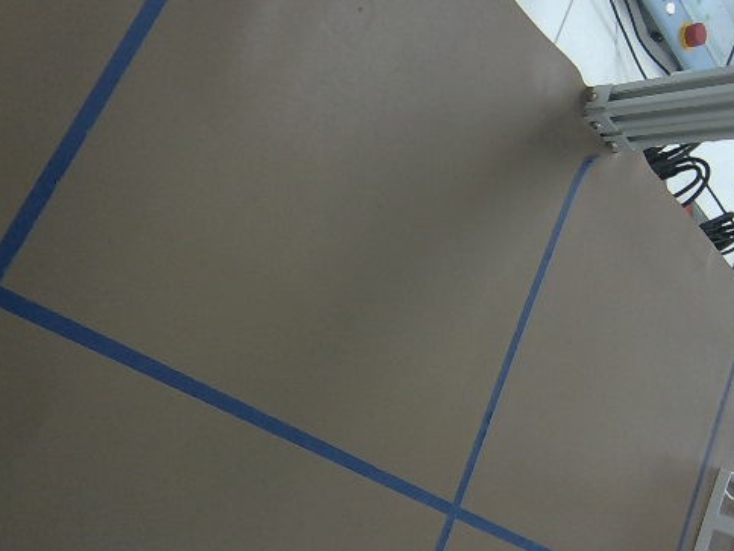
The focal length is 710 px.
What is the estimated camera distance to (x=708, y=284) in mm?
837

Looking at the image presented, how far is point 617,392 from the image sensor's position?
0.730 metres

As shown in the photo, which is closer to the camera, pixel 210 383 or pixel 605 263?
pixel 210 383

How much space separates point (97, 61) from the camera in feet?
1.261

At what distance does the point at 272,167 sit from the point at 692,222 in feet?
1.805

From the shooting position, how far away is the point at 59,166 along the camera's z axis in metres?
0.375

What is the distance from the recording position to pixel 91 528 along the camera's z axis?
1.305 ft

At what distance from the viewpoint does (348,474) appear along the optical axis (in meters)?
0.513

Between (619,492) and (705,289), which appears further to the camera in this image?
(705,289)

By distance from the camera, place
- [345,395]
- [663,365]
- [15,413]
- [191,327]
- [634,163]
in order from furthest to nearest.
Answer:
[663,365] → [634,163] → [345,395] → [191,327] → [15,413]

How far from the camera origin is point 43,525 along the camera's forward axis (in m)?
0.381

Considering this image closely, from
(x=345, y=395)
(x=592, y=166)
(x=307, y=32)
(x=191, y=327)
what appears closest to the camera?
(x=191, y=327)

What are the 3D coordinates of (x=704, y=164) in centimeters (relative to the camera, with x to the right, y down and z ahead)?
(40.6, -13.3, 86.3)

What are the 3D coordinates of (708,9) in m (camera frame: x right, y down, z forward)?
(0.456, -0.355, 0.955)

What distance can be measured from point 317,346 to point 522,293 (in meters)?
0.221

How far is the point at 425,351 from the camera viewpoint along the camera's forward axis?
1.820 ft

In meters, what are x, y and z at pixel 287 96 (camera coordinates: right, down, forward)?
(-0.052, -0.118, 0.462)

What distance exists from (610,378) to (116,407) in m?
0.503

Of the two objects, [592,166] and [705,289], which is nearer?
[592,166]

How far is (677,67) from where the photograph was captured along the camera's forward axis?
94.6 cm

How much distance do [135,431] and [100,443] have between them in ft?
0.068

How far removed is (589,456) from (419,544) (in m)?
0.228

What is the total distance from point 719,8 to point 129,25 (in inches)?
34.31
